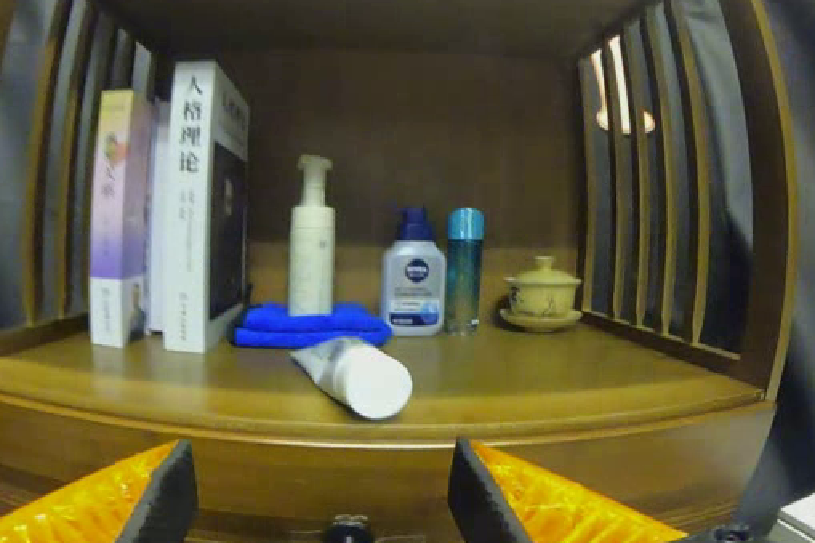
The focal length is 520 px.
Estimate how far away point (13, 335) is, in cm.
33.4
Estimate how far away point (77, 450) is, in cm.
24.4
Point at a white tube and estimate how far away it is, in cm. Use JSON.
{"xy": [359, 375], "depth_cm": 25.8}
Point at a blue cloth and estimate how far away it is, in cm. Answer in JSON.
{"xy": [274, 330], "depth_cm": 42.8}
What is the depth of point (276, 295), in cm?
59.5
